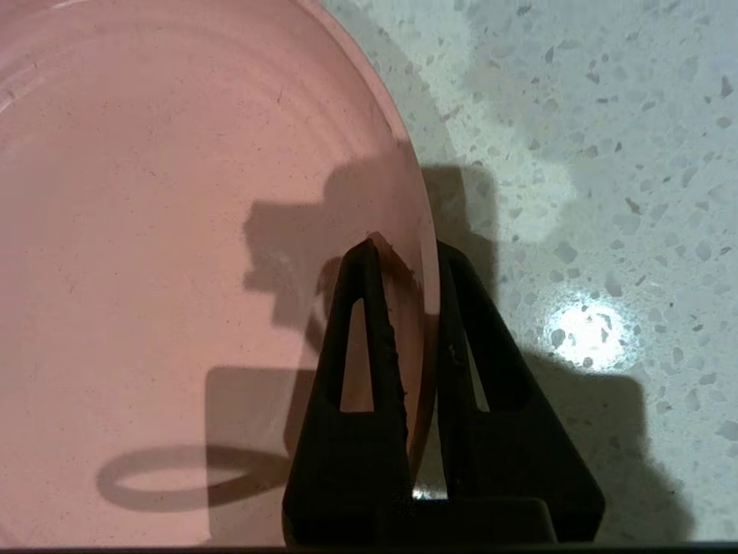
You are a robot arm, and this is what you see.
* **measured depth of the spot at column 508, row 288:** 13.1 centimetres
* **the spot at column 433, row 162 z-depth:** 13.7 centimetres
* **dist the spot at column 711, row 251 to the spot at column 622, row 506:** 6.6 centimetres
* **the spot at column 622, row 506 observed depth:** 12.2 centimetres
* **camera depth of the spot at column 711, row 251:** 11.9 centimetres
